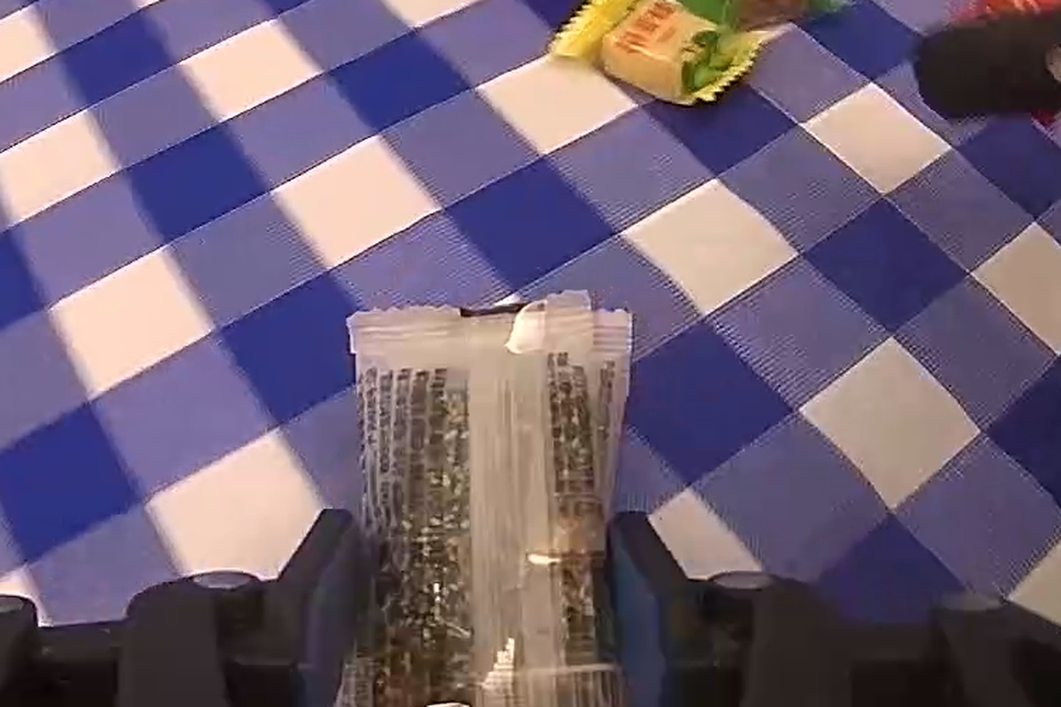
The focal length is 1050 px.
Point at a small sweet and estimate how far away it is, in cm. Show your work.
Position in the image: (642, 40)
Edges: (579, 10), (732, 82)
Size in pixels = sqrt((732 - 579)^2 + (82 - 10)^2) = 169 px
Actual size: about 4.3 cm
Distance = focal length * actual size / size in pixels = 1050 * 4.3 / 169 = 26.7 cm
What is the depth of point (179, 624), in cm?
9.1
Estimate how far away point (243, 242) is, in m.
0.229
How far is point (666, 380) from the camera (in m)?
0.205
